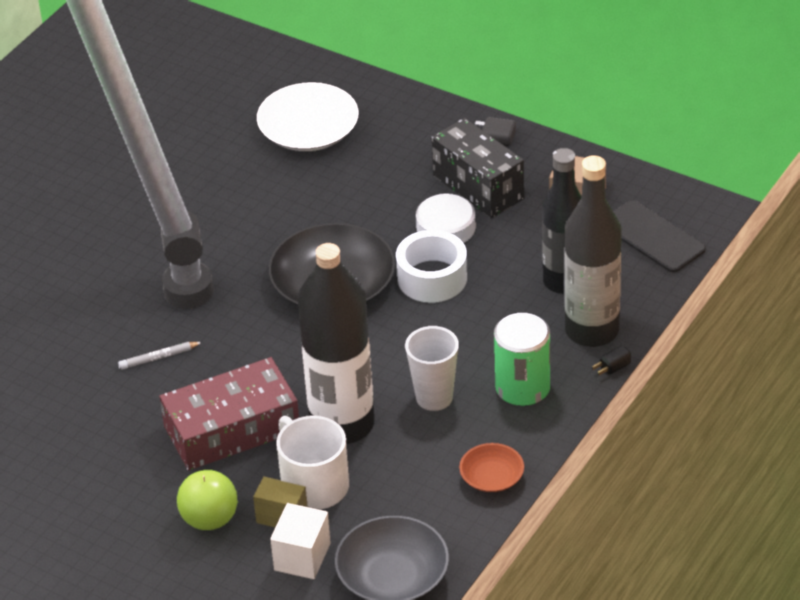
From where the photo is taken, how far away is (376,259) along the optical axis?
3.695m

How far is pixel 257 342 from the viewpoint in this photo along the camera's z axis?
3.604 m

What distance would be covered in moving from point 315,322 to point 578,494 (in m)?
0.667

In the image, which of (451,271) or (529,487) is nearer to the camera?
(529,487)

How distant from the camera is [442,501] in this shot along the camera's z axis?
337.4 centimetres

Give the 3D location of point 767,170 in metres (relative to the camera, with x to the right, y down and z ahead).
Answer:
(0.702, -0.247, 4.938)

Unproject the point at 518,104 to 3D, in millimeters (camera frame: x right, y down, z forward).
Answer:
(234, -387, 5114)

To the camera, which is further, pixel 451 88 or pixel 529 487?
pixel 451 88

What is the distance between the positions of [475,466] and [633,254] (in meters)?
0.470

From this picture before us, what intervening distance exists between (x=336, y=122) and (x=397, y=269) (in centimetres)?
36.6

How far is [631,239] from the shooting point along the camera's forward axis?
3.712m

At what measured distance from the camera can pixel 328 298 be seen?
3287 millimetres

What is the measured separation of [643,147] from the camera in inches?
196.96

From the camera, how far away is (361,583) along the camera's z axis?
3271 millimetres

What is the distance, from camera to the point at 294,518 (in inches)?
129.27

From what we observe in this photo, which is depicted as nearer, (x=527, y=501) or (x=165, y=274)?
(x=527, y=501)

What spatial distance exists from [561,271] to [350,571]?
589mm
